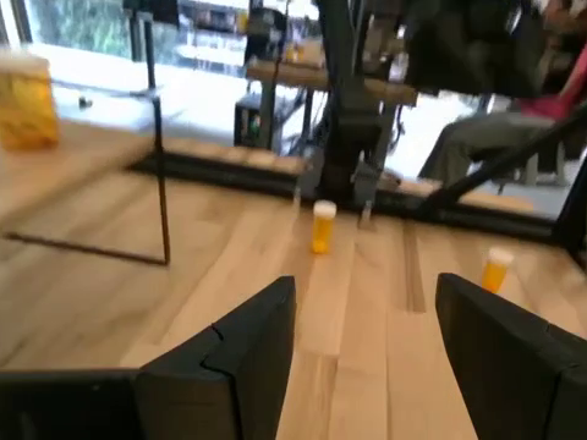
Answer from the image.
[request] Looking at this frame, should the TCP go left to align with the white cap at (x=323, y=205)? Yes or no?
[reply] Yes.
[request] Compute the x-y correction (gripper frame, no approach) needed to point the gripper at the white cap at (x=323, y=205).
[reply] Left 1.9 centimetres, down 9.1 centimetres.
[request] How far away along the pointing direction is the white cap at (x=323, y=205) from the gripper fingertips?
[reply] 36.9 centimetres.
